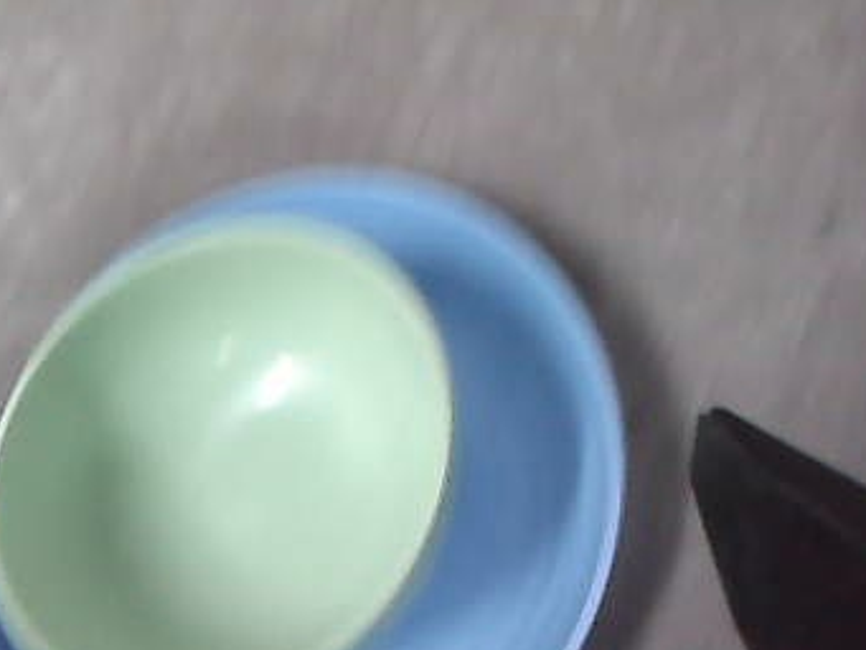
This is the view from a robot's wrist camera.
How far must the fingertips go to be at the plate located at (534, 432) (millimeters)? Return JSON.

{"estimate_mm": 222}

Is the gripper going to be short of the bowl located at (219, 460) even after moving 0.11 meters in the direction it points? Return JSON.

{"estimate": true}

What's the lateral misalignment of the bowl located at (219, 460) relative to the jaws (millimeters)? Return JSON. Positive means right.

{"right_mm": -17}

